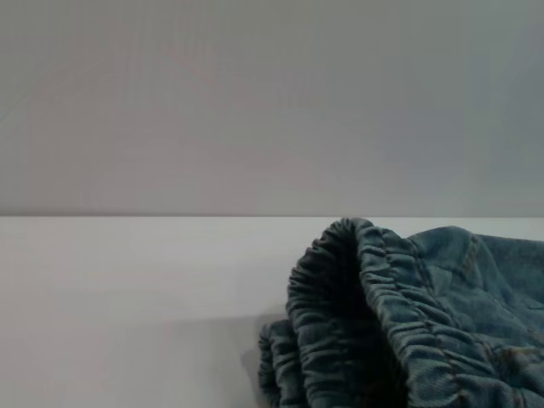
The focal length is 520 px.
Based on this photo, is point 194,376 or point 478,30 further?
point 478,30

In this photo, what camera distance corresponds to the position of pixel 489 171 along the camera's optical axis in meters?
0.48

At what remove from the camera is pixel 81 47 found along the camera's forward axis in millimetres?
337

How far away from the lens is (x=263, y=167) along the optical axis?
16.47 inches

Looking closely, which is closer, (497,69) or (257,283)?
(257,283)

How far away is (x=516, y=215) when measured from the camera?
0.52m

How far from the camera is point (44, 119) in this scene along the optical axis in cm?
35.6

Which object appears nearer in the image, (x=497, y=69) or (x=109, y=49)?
(x=109, y=49)

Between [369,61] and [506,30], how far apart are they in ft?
0.38

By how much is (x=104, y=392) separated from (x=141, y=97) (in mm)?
204

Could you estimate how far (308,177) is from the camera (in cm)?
43.4

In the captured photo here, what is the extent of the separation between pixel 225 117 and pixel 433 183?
8.12 inches

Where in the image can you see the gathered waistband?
[373,323]

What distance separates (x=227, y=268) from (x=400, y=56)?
0.684 feet

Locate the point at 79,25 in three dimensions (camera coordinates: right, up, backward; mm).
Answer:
(-118, 115, -330)

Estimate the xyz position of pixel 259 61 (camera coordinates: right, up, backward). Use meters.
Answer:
(-0.005, 0.105, -0.372)

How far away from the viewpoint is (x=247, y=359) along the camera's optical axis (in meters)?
0.28

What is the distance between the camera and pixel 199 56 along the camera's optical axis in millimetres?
360
